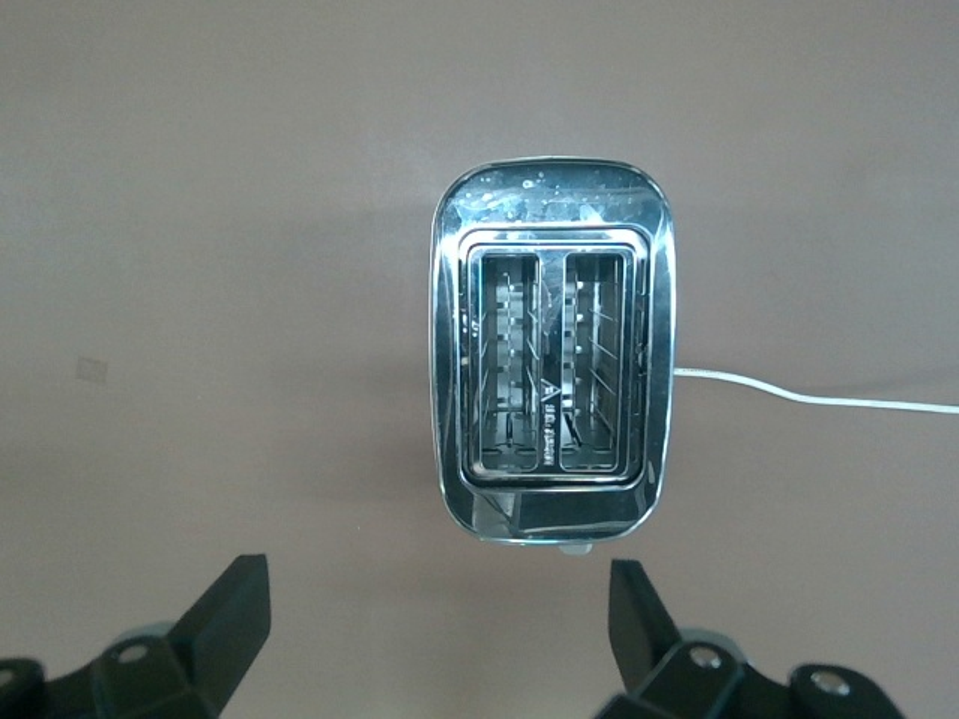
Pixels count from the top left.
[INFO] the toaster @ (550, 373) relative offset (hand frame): 2.2 inches right, then 1.1 inches up, then 8.1 inches forward
